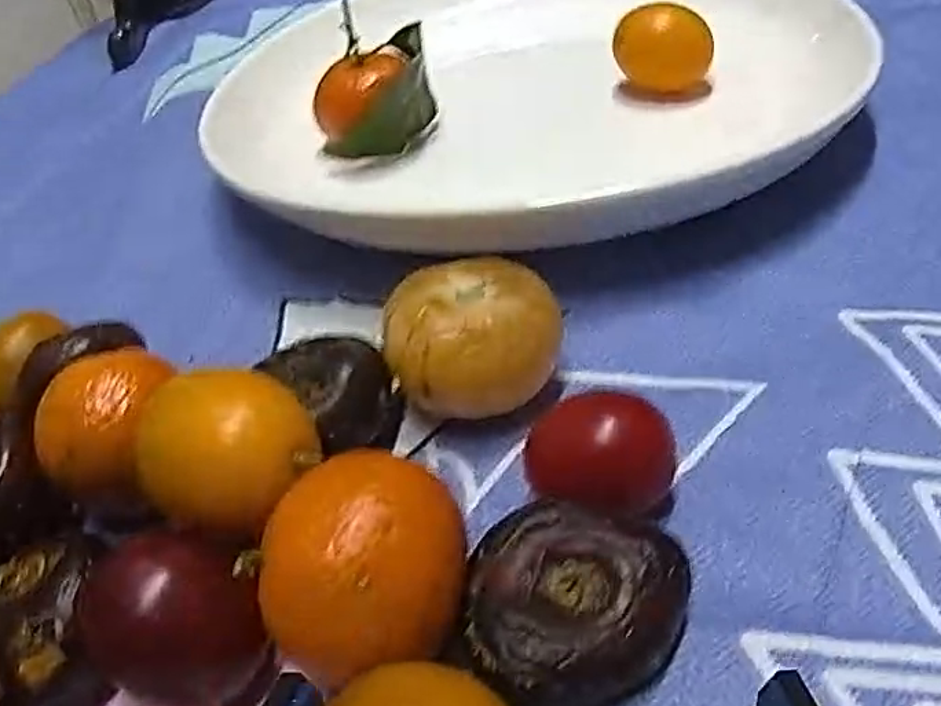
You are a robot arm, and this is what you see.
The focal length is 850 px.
- Suppose someone insists the small orange at (663, 48) is not farther from the camera than the red fruit at (601, 452). Are they wrong or right?
- Wrong
- If a function returns true when its first argument is nearer the camera, does `check(the red fruit at (601, 452), the leafy tangerine at (363, 97))` return true?
- Yes
- If someone denied that the tan fruit at (473, 337) is farther from the camera than the leafy tangerine at (363, 97), would they be wrong or right?
- Right
- Starting your eye at the small orange at (663, 48) in the image and moving it to the leafy tangerine at (363, 97), does your gaze move right or left?
- Left
- Is it wrong to say that the small orange at (663, 48) sits right of the leafy tangerine at (363, 97) from the camera's point of view?
- No
- Would an on-camera flash light the tan fruit at (473, 337) more strongly than the small orange at (663, 48)?
- Yes
